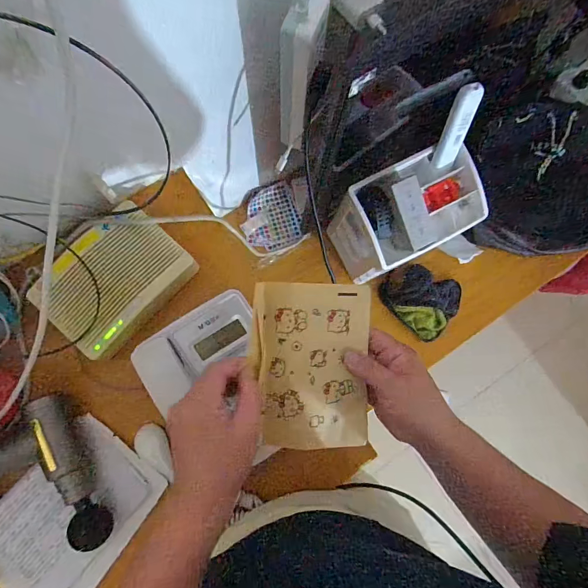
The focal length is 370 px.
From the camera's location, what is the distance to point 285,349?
345mm

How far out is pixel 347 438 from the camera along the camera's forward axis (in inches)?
13.96

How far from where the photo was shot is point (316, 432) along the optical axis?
0.348 meters

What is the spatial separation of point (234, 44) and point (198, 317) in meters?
0.313

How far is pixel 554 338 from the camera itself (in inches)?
55.13

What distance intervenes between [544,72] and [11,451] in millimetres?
1103

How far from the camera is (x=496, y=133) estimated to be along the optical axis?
2.591 feet

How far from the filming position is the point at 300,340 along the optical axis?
1.126 ft

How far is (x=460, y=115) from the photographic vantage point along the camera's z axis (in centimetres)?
51.6

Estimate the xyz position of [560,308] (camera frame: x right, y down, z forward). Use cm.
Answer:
(99.4, 5.5, 137.2)

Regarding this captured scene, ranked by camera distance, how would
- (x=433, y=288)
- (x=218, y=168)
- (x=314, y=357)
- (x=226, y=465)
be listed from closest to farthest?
(x=226, y=465), (x=314, y=357), (x=218, y=168), (x=433, y=288)

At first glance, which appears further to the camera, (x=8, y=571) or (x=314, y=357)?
(x=8, y=571)

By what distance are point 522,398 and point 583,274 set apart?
81.7 cm

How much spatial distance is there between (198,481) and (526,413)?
178.6 cm

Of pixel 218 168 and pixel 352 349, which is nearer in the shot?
pixel 352 349

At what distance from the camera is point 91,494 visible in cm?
44.0

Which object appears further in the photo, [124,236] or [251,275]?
[251,275]

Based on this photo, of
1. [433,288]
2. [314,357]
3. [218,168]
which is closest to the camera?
[314,357]

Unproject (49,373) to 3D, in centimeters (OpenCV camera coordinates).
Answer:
(-32.1, 10.5, 47.8)

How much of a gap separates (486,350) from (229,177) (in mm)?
1374

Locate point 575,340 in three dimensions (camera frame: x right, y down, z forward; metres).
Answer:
(1.006, 0.167, 1.310)

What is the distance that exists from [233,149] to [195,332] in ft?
1.027

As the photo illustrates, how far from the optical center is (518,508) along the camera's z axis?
1.010 ft
